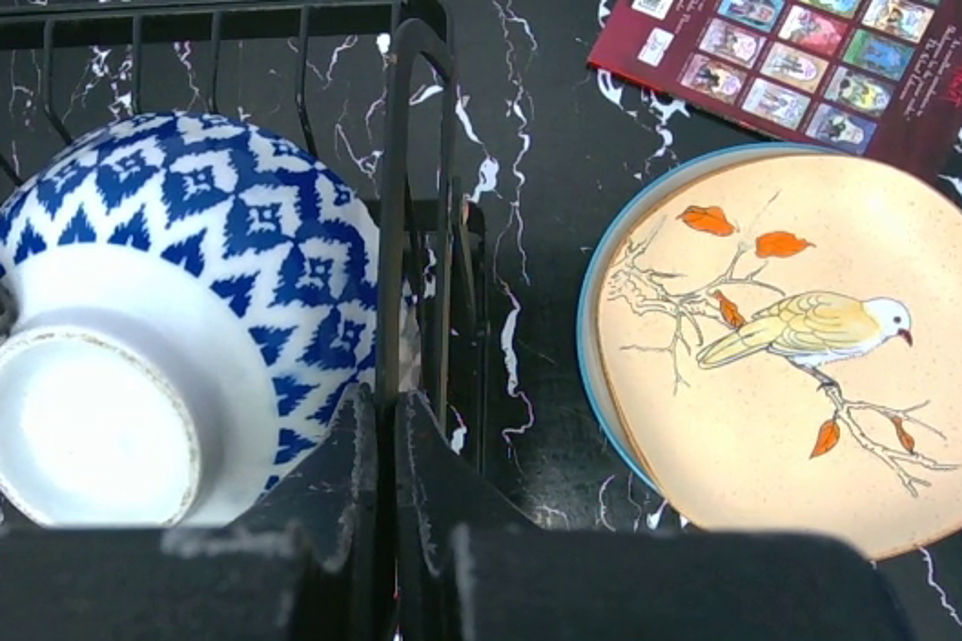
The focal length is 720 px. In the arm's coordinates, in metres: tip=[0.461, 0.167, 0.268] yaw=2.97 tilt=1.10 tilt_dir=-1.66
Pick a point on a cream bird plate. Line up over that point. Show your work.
Cream bird plate: at (775, 343)
Where the gripper would land: (466, 445)
Error right in the image: about 0.159 m
Error up in the image: about 0.048 m
Image right, in the arm's axes = (cos(yaw), sin(yaw)) = (cos(2.97), sin(2.97)) = (-0.985, 0.171)
Image up, in the arm's axes = (-sin(yaw), cos(yaw)) = (-0.171, -0.985)
Move = error right * image right + error up * image up = 0.159 * (-0.985, 0.171) + 0.048 * (-0.171, -0.985) = (-0.165, -0.020) m
Goal = tip + move = (0.461, 0.167) + (-0.165, -0.020) = (0.296, 0.147) m
Distance to move = sqrt((-0.165)^2 + (-0.020)^2) = 0.166 m
Lined up before moving (within 0.02 m)? 0.166 >= 0.02, so no
